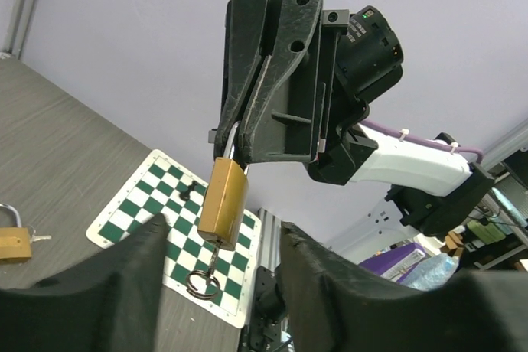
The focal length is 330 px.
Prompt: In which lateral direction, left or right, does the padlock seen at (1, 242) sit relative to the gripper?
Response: Easy: left.

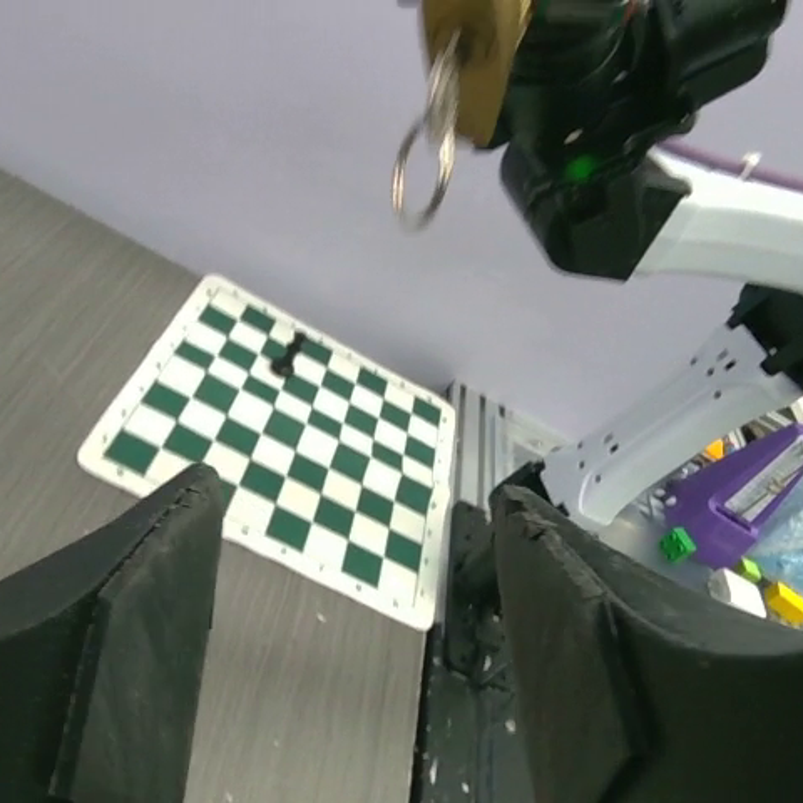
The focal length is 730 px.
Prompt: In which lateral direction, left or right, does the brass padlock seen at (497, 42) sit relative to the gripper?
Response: Easy: right.

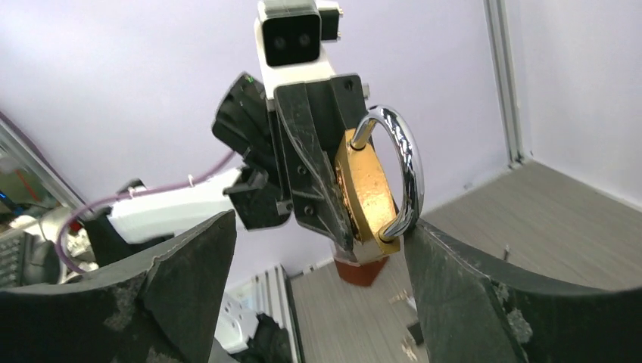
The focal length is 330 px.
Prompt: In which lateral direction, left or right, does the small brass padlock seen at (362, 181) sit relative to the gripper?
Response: Easy: right.

